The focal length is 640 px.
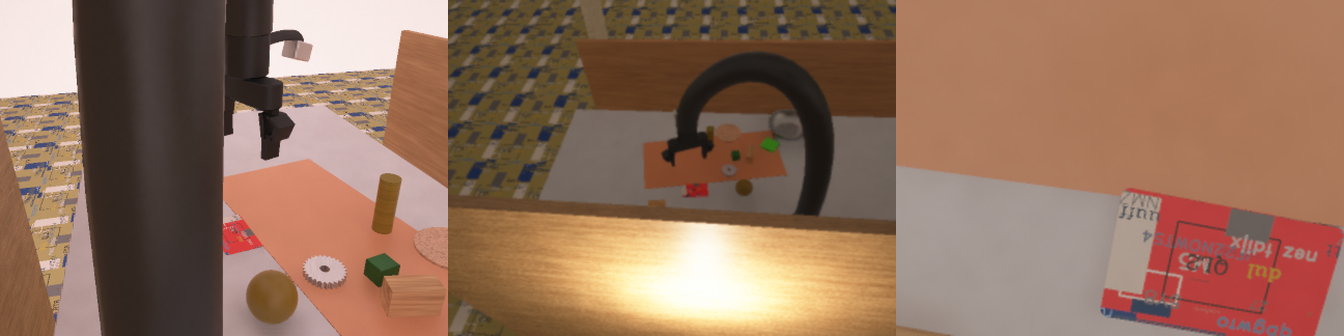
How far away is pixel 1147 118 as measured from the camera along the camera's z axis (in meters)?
0.232

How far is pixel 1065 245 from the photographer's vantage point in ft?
0.822

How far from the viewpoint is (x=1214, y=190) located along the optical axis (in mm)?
237

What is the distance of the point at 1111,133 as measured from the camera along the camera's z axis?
0.235 m

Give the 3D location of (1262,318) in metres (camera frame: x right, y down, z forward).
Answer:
(0.056, 0.060, 0.250)

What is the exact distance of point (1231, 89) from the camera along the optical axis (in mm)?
226

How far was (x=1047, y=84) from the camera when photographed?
0.232 m

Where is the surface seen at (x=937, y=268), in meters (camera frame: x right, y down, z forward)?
(-0.069, 0.038, 0.258)

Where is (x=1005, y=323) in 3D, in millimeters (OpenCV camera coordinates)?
(-44, 61, 262)

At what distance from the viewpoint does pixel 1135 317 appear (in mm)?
254

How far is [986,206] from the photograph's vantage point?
24.9cm

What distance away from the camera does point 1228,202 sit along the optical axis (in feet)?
0.781
